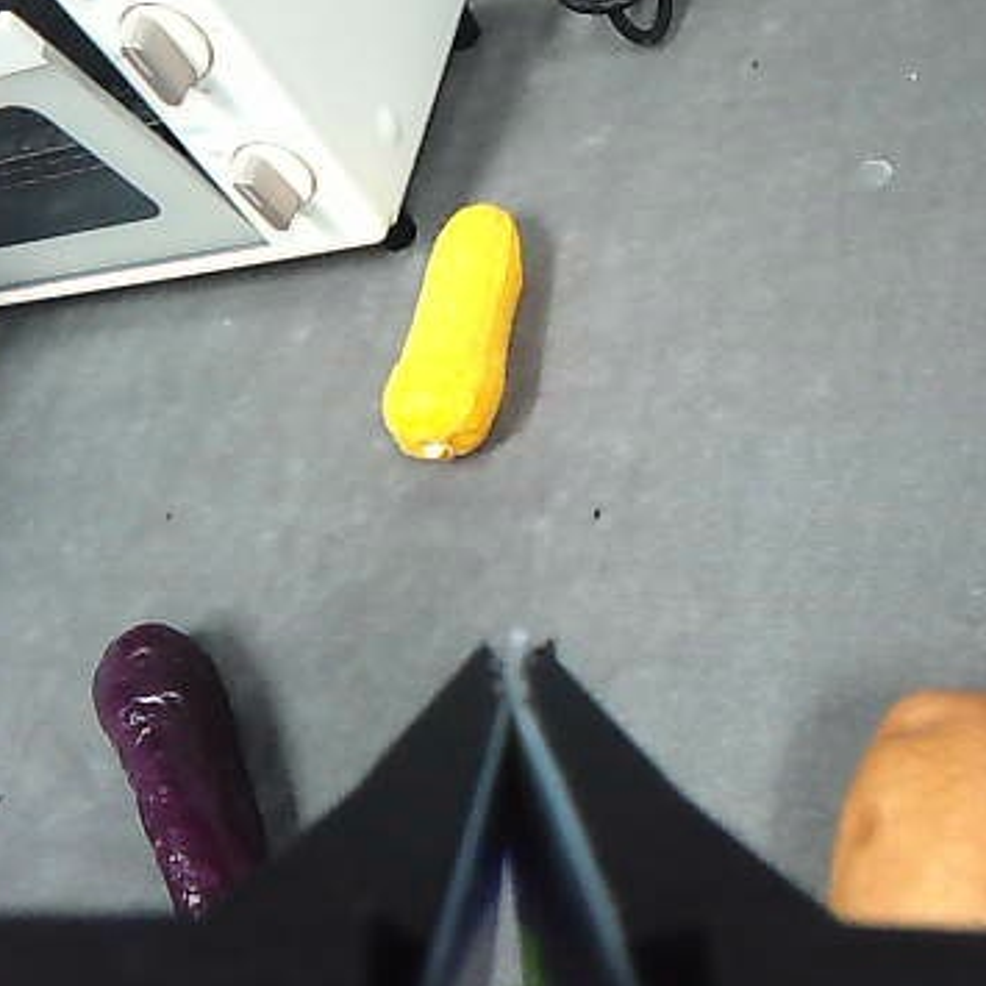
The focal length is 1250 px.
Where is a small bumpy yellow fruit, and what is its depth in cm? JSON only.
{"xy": [448, 381], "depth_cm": 49.3}
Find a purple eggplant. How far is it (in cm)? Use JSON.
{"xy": [156, 687], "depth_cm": 46.8}
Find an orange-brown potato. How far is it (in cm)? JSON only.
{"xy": [959, 817], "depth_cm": 30.4}
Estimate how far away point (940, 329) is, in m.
0.451
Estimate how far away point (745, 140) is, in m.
0.546
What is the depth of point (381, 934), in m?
0.063
